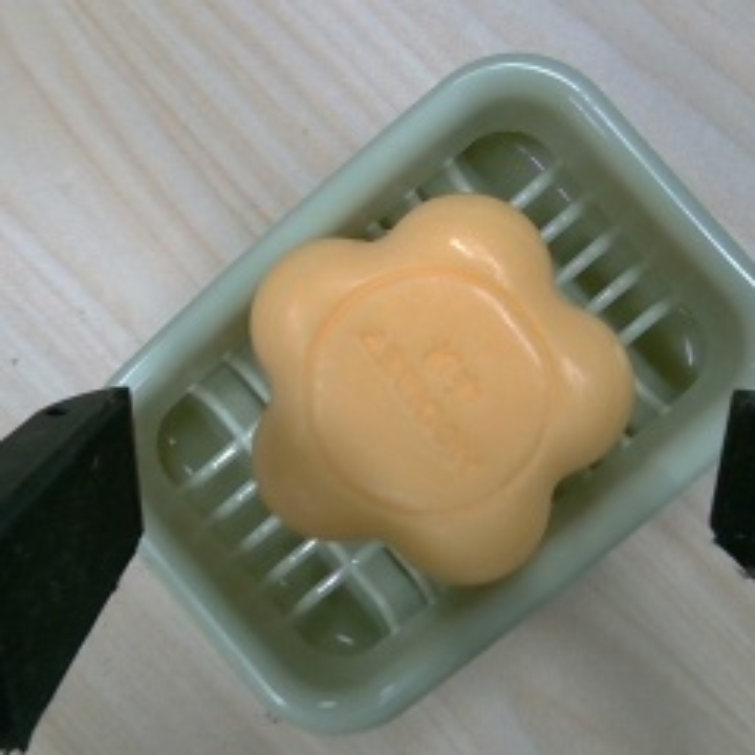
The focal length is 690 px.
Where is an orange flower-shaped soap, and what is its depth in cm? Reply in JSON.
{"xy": [454, 382], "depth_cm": 10.7}
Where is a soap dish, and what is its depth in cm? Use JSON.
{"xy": [338, 630], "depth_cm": 14.2}
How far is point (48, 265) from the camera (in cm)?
16.6
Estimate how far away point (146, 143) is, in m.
0.163
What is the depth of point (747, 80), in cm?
15.0
